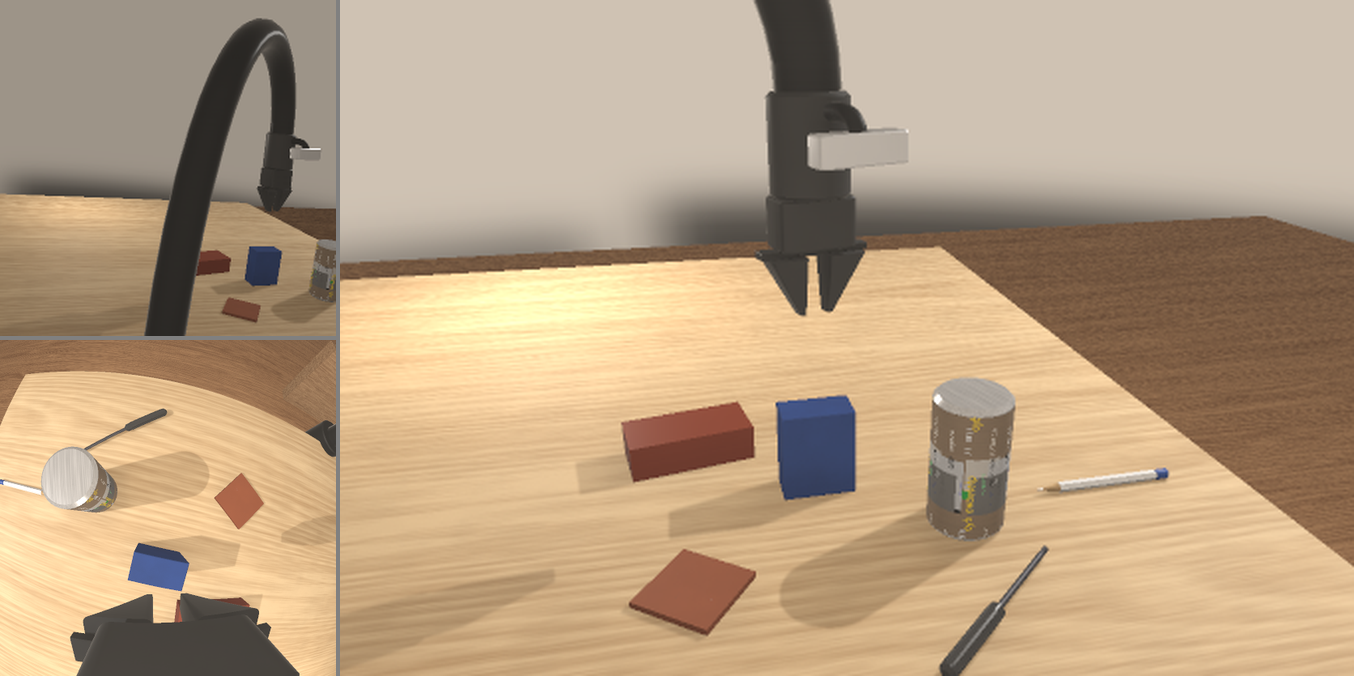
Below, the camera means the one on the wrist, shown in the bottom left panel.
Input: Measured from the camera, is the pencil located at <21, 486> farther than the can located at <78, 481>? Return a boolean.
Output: True
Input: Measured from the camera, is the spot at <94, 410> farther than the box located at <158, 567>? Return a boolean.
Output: True
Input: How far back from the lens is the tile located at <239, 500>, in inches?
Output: 12.1
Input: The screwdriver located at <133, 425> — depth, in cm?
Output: 29.0
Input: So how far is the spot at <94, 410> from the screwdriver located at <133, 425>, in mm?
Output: 88
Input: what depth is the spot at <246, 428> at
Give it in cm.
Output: 32.2
